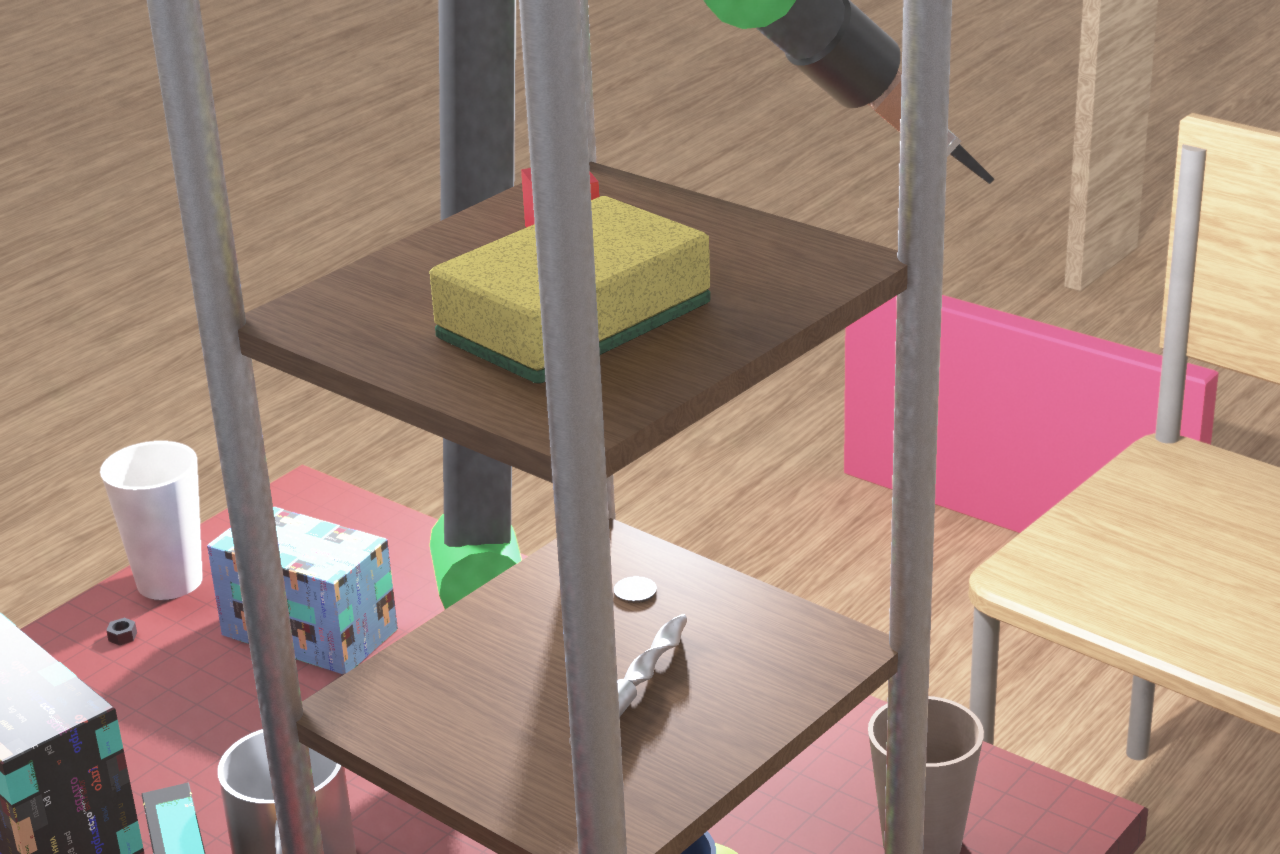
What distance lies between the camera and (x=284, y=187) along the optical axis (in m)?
4.395

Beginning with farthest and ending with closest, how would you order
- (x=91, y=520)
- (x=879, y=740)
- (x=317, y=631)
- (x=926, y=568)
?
(x=91, y=520) → (x=317, y=631) → (x=879, y=740) → (x=926, y=568)

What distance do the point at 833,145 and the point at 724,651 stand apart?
3.443 m

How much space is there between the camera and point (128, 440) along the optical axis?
347.7 centimetres

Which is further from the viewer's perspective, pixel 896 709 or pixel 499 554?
pixel 499 554

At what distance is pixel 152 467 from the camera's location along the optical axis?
5.359 feet

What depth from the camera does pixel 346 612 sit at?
1513 mm

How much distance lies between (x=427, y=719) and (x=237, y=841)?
27.9 centimetres

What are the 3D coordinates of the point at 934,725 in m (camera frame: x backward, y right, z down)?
(-1.337, 0.187, 0.189)

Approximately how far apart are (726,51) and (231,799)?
12.871 ft

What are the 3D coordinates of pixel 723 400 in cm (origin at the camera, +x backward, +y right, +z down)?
(-92.3, 3.7, -1.2)

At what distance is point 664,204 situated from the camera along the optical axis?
1.086m

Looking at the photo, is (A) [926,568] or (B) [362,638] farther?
(B) [362,638]

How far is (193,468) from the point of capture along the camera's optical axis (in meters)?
1.592

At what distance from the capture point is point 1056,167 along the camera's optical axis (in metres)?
4.325

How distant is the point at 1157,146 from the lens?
4.401 m

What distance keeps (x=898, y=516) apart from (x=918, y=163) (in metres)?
0.196
